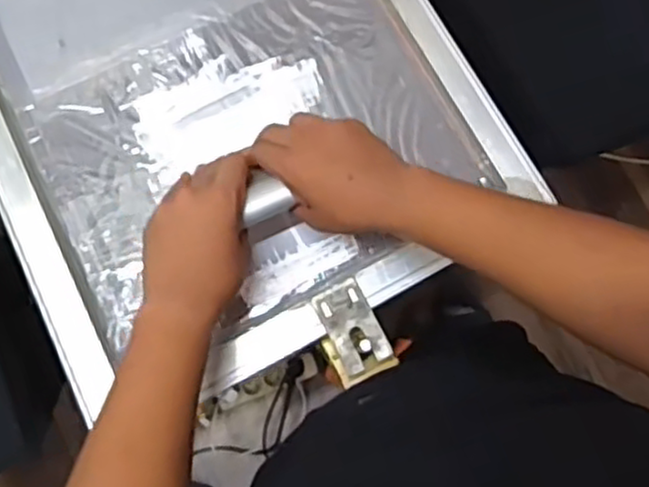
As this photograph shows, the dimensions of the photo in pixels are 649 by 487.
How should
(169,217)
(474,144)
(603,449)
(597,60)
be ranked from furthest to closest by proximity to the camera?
1. (597,60)
2. (474,144)
3. (169,217)
4. (603,449)

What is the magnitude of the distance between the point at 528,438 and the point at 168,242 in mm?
292

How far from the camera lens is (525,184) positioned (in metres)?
0.693

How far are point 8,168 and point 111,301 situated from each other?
0.158 metres

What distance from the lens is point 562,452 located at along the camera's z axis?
1.460 feet

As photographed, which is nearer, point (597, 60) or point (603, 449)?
point (603, 449)

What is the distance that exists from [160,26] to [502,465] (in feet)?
1.786

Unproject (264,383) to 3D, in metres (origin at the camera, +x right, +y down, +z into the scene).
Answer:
(-0.115, 0.270, 1.487)

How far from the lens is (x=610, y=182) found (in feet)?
5.124

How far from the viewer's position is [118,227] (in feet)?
2.315

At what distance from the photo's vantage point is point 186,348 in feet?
1.688

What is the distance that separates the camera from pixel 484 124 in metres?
0.699

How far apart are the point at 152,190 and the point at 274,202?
16.0 cm

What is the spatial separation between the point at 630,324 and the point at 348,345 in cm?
27.3

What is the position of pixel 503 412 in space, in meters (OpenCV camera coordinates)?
(0.113, 0.103, 0.465)

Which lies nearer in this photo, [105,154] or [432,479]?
[432,479]

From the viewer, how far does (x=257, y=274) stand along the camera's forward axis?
2.289ft

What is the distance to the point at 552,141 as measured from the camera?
5.118ft

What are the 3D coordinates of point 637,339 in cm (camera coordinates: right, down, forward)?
(19.4, 5.7, 44.7)

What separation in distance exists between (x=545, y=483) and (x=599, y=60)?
1.156 meters

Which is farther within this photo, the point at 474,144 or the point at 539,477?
the point at 474,144

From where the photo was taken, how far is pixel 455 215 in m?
0.536

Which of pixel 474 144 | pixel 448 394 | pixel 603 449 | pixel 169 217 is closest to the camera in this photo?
pixel 603 449
